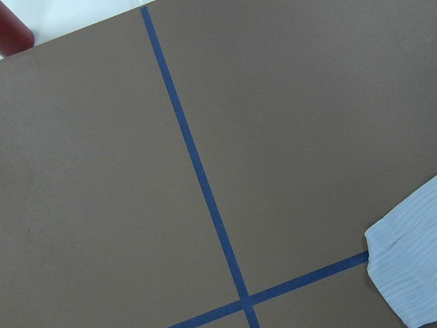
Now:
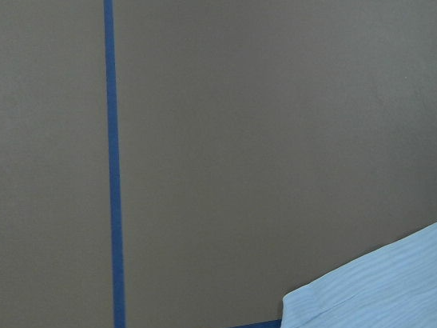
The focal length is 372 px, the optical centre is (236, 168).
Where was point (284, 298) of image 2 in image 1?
[365, 233]
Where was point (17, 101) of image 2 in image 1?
[101, 126]
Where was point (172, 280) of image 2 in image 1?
[271, 239]
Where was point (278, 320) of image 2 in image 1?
[365, 251]
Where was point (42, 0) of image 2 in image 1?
[94, 35]
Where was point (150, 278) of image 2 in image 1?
[253, 241]
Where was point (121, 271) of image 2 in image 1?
[228, 242]
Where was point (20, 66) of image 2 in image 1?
[94, 96]
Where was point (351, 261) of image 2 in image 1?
[414, 192]
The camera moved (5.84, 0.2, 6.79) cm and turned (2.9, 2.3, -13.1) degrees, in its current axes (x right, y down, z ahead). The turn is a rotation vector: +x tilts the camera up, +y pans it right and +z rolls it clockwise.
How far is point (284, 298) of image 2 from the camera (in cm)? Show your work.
In image 1: (365, 233)
Lens distortion: small
With the camera's turn undone = (365, 233) rotated by (-2.9, -2.3, 13.1) degrees = (330, 278)
Disparity in x = 330 - 284 = 46 px
Pixels from centre = 330 - 236 = 94 px
Depth = (focal length * move right - pixels from centre * move ahead) / disparity = (372 * 5.84 - 94 * 6.79) / 46 = (2172.48 - 638.26) / 46 = 1534.22 / 46 = 33.4 cm
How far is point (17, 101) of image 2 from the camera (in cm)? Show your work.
In image 1: (101, 126)
Lens distortion: small
With the camera's turn undone = (101, 126) rotated by (-2.9, -2.3, 13.1) degrees = (96, 113)
Disparity in x = 96 - 17 = 79 px
Pixels from centre = 96 - 236 = -140 px
Depth = (focal length * move right - pixels from centre * move ahead) / disparity = (372 * 5.84 - (-140) * 6.79) / 79 = (2172.48 - (-950.6)) / 79 = 3123.08 / 79 = 39.5 cm
